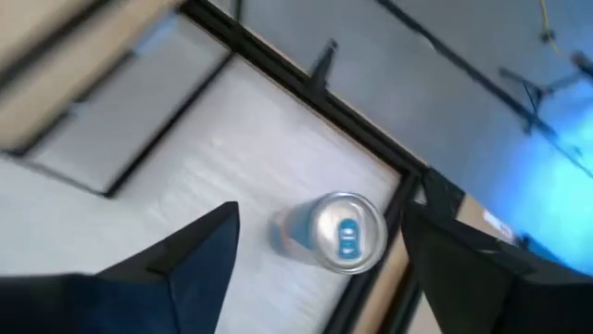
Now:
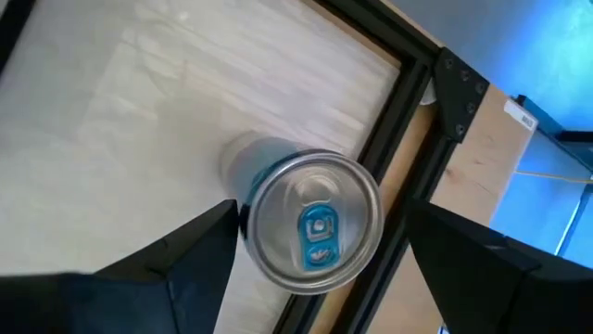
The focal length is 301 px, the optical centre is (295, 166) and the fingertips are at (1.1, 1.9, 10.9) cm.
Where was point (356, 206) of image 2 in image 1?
[369, 228]
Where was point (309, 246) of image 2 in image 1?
[342, 244]
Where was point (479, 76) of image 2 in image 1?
[456, 188]
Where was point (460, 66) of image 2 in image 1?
[443, 180]
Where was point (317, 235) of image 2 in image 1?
[346, 237]
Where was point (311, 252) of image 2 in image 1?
[343, 248]
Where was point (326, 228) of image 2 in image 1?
[352, 235]
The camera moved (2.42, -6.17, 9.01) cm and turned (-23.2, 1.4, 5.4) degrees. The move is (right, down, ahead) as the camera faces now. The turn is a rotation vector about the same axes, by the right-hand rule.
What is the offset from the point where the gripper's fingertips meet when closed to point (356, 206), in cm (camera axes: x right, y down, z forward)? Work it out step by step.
Match in image 1: (369, 228)
Lens distortion: small
Corrected for the turn = (369, 228) rotated by (23.2, -1.4, -5.4) degrees = (361, 98)
Disparity in y = 98 - 206 = -108 px
Pixels from centre = 98 - 166 = -68 px
Depth = (focal length * move down - pixels from centre * move ahead) / disparity = (301 * (-6.17) - (-68) * 9.01) / (-108) = (-1857.17 - (-612.68)) / (-108) = -1244.49 / (-108) = 11.5 cm
Right of the camera = (x - centre x) * depth / focal length = (356 - 295) * 11.5 / 301 = 2.3 cm
Down from the camera = (y - centre y) * depth / focal length = (206 - 166) * 11.5 / 301 = 1.5 cm
From the fingertips = (right, down, depth) - fingertips = (2.3, 1.5, 11.5) - (1.1, 1.9, 10.9) = (1.2, -0.4, 0.6) cm
Would the fingertips close on that exact spot? maybe
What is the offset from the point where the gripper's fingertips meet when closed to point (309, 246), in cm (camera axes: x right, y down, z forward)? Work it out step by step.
Match in image 1: (342, 244)
Lens distortion: small
Corrected for the turn = (342, 244) rotated by (23.2, -1.4, -5.4) degrees = (335, 116)
Disparity in y = 116 - 246 = -130 px
Pixels from centre = 116 - 166 = -50 px
Depth = (focal length * move down - pixels from centre * move ahead) / disparity = (301 * (-6.17) - (-50) * 9.01) / (-130) = (-1857.17 - (-450.5)) / (-130) = -1406.67 / (-130) = 10.8 cm
Right of the camera = (x - centre x) * depth / focal length = (309 - 295) * 10.8 / 301 = 0.5 cm
Down from the camera = (y - centre y) * depth / focal length = (246 - 166) * 10.8 / 301 = 2.9 cm
From the fingertips = (right, down, depth) - fingertips = (0.5, 2.9, 10.8) - (1.1, 1.9, 10.9) = (-0.6, 1.0, -0.1) cm
Would the fingertips close on that exact spot? yes
